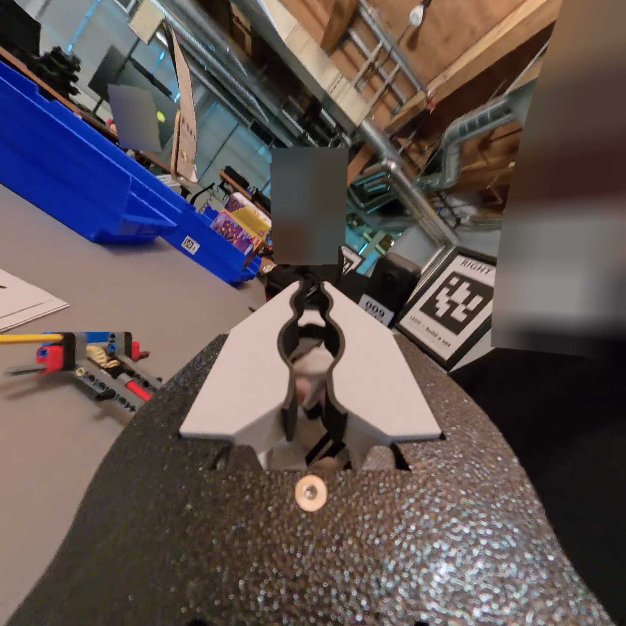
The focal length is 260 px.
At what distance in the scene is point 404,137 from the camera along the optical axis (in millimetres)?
3696

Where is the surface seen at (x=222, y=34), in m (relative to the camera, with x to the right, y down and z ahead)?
(-1.478, -4.557, 4.291)

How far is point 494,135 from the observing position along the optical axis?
2881 millimetres

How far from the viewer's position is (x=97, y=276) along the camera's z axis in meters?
0.285

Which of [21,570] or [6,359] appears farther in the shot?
[6,359]

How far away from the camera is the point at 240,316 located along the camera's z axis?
488mm

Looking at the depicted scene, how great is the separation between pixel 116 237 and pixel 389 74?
4260 millimetres

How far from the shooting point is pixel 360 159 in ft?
12.599

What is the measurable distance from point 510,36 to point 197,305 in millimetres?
3077

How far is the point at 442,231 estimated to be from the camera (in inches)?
140.82

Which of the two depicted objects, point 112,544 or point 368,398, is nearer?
point 112,544

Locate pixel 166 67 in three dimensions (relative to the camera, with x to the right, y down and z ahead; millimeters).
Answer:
(-2787, -4671, 4994)

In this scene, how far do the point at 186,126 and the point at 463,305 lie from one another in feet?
3.898

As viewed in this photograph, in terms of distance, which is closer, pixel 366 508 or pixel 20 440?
pixel 366 508

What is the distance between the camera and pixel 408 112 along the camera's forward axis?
10.189 ft

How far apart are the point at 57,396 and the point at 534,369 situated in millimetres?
407

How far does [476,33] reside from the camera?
236.7 cm
